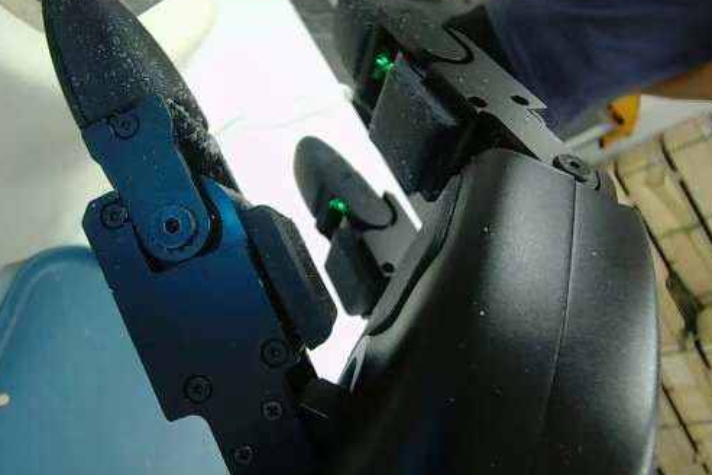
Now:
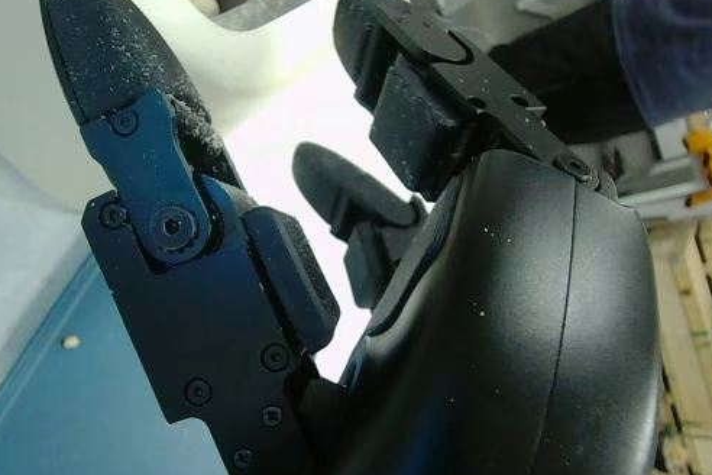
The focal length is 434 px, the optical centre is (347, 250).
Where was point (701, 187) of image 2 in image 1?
[609, 127]
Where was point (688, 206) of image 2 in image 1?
[602, 147]
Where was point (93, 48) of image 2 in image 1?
on the gripper
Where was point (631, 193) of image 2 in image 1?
hidden
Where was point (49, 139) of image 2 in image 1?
out of view
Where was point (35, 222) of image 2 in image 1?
out of view
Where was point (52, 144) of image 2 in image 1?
out of view
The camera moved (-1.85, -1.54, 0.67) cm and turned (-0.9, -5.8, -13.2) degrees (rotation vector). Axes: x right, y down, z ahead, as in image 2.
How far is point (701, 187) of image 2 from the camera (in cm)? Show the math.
In image 1: (609, 127)
Lens distortion: small
Without the rotation = (609, 127) rotated by (0.9, 5.8, 13.2) degrees = (698, 184)
Shift in x = 698 - 701 = -3 px, too small to triangulate
Depth ≈ 222.4 cm
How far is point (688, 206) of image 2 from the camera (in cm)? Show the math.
In image 1: (602, 147)
Lens distortion: small
Without the rotation = (602, 147) rotated by (0.9, 5.8, 13.2) degrees = (685, 203)
Shift in x = 685 - 688 = -3 px, too small to triangulate
Depth ≈ 234.4 cm
